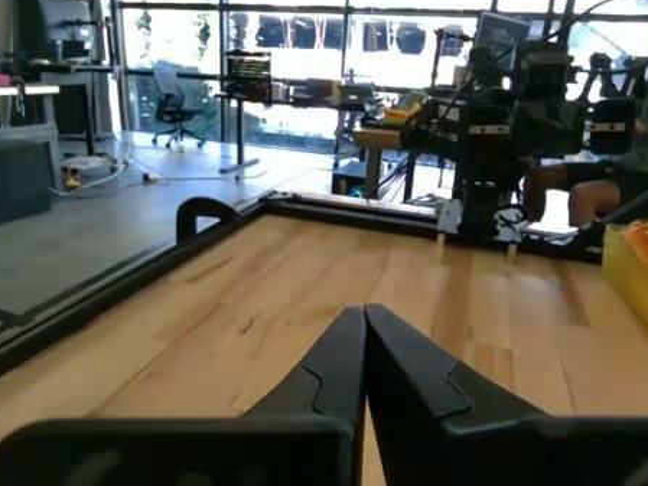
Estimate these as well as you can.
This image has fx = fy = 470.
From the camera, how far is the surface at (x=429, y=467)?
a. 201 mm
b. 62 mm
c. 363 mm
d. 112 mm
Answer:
b.
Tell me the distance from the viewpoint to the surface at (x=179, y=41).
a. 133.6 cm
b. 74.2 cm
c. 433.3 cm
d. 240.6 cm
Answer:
c.
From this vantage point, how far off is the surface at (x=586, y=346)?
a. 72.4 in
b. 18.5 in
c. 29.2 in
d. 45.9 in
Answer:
b.
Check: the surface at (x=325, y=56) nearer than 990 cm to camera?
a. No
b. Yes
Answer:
b.
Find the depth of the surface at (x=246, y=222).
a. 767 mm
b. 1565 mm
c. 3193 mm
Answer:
a.
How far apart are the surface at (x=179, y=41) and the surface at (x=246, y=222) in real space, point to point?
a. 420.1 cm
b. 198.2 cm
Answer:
a.
